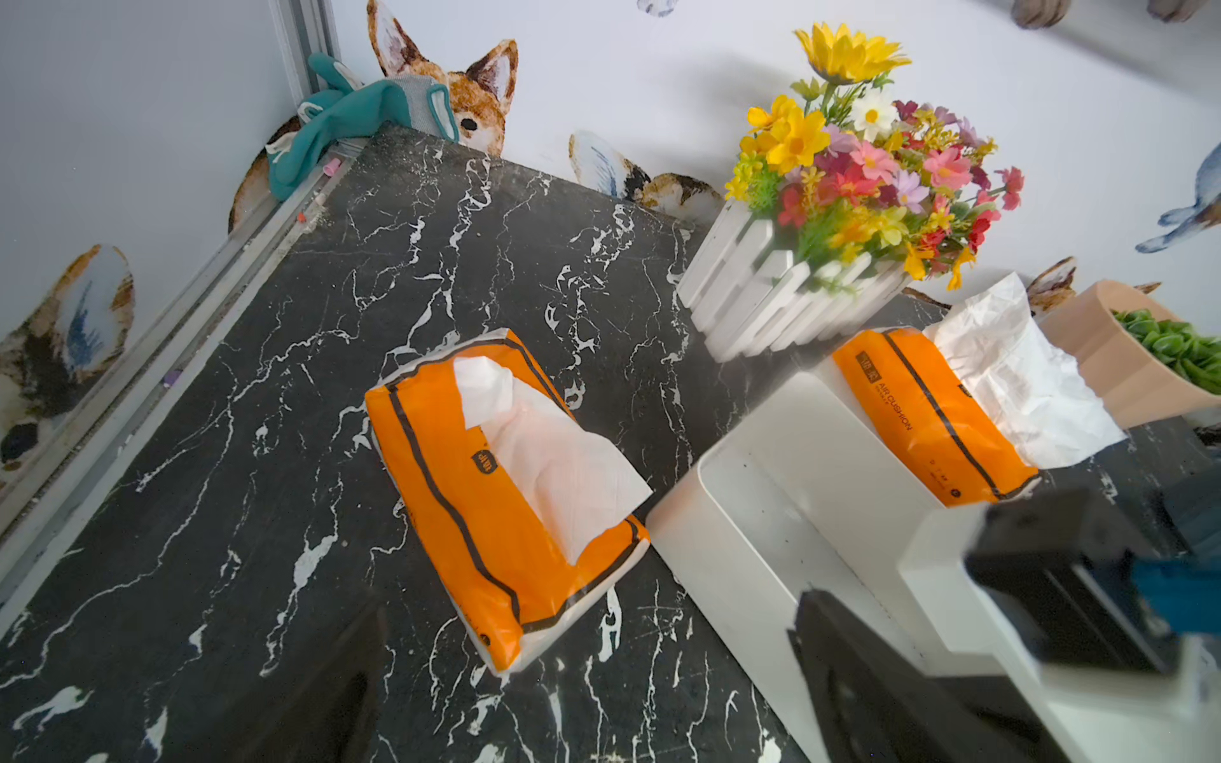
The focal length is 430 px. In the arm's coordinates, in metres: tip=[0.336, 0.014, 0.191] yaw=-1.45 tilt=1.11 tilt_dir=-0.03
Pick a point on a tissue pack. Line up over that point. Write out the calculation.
Tissue pack: at (519, 594)
Going straight down, the gripper lands at: (514, 658)
Error right in the image ≈ -0.001 m
Error up in the image ≈ 0.024 m
Image right, in the arm's axes = (cos(yaw), sin(yaw)) = (cos(-1.45), sin(-1.45)) = (0.121, -0.993)
Image up, in the arm's axes = (-sin(yaw), cos(yaw)) = (0.993, 0.121)
Move = error right × image right + error up × image up = -0.001 × (0.121, -0.993) + 0.024 × (0.993, 0.121) = (0.024, 0.004) m
New position = tip + move = (0.336, 0.014) + (0.024, 0.004) = (0.360, 0.018) m
Length of the move = √(0.024² + 0.004²) = 0.024 m
Lined up already (within 0.02 m)? 0.024 ≥ 0.02, so no
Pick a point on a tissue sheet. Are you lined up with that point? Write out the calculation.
Tissue sheet: at (1015, 372)
Going straight down, the gripper lands at: (514, 658)
Error right in the image ≈ 0.356 m
Error up in the image ≈ 0.175 m
Image right, in the arm's axes = (cos(yaw), sin(yaw)) = (cos(-1.45), sin(-1.45)) = (0.121, -0.993)
Image up, in the arm's axes = (-sin(yaw), cos(yaw)) = (0.993, 0.121)
Move = error right × image right + error up × image up = 0.356 × (0.121, -0.993) + 0.175 × (0.993, 0.121) = (0.217, -0.332) m
New position = tip + move = (0.336, 0.014) + (0.217, -0.332) = (0.553, -0.318) m
Length of the move = √(0.217² + (-0.332)²) = 0.397 m
Lined up (within 0.02 m)? 0.397 ≥ 0.02, so no
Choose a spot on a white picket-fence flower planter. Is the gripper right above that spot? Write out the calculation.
White picket-fence flower planter: at (752, 308)
Going straight down, the gripper lands at: (514, 658)
Error right in the image ≈ 0.166 m
Error up in the image ≈ 0.229 m
Image right, in the arm's axes = (cos(yaw), sin(yaw)) = (cos(-1.45), sin(-1.45)) = (0.121, -0.993)
Image up, in the arm's axes = (-sin(yaw), cos(yaw)) = (0.993, 0.121)
Move = error right × image right + error up × image up = 0.166 × (0.121, -0.993) + 0.229 × (0.993, 0.121) = (0.247, -0.137) m
New position = tip + move = (0.336, 0.014) + (0.247, -0.137) = (0.583, -0.123) m
Length of the move = √(0.247² + (-0.137)²) = 0.282 m
Lined up (within 0.02 m)? 0.282 ≥ 0.02, so no
